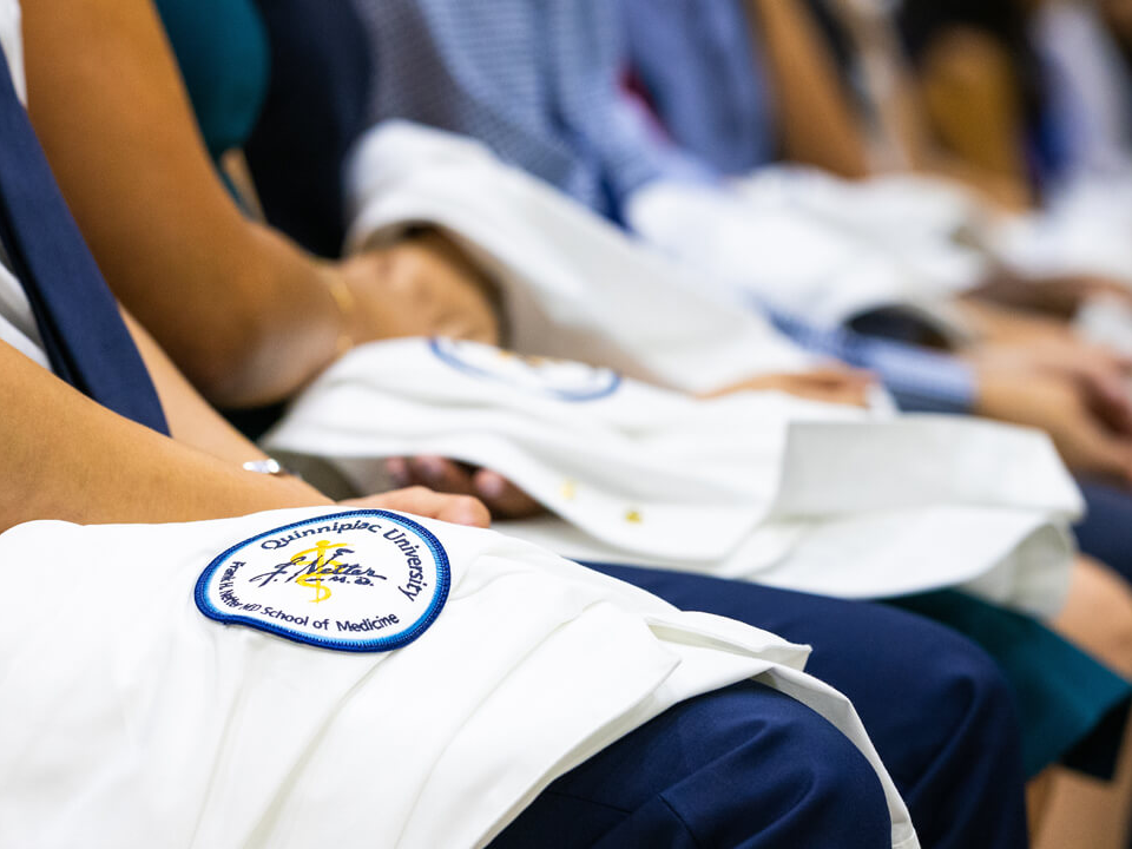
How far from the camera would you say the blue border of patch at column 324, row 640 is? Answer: 68.4 cm
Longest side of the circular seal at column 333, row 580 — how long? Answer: 8.7 cm
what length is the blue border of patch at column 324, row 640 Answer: 8.8 cm
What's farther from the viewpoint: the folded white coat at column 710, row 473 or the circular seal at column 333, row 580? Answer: the folded white coat
